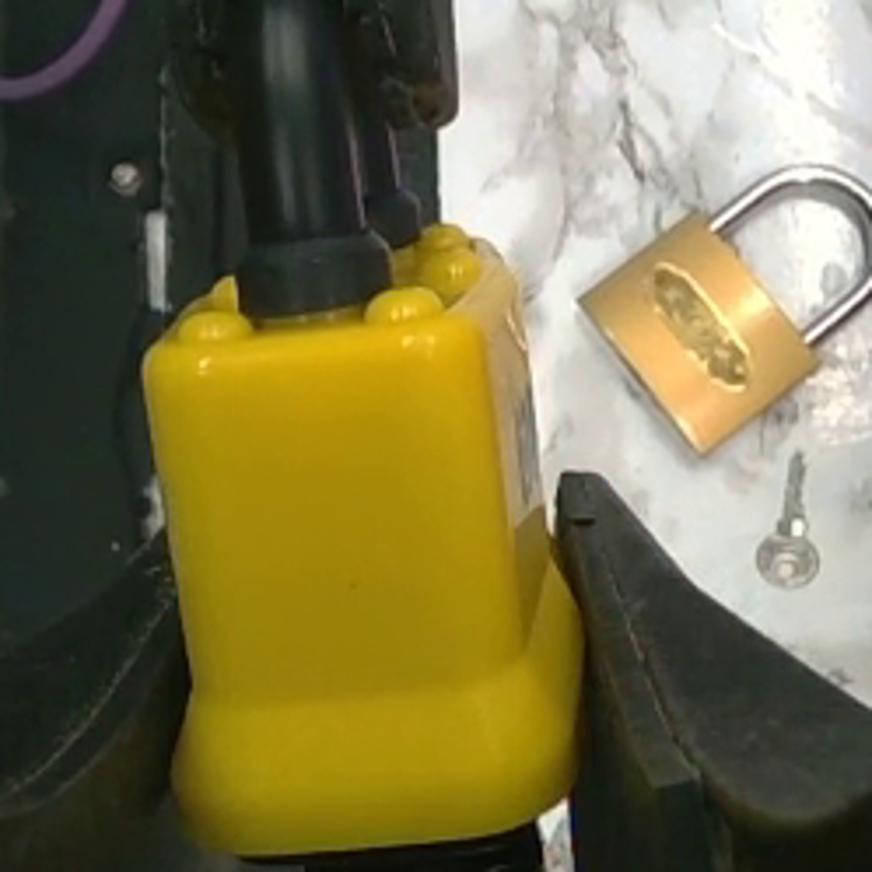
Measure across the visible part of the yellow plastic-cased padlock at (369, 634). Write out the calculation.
True span: about 3.4 cm
Edges: (339, 316), (390, 846)
Apparent span = sqrt((390 - 339)^2 + (846 - 316)^2) = 532 px
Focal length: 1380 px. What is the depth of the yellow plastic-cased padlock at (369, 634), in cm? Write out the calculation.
Distance from the camera = focal length * true span / apparent span = 1380 * 3.4 / 532 = 8.8 cm
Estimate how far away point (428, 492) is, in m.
0.087
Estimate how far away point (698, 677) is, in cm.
8.7
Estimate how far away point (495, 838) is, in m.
0.112
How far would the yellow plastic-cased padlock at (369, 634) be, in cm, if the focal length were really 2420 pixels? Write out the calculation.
Distance from the camera = focal length * true span / apparent span = 2420 * 3.4 / 532 = 15.5 cm
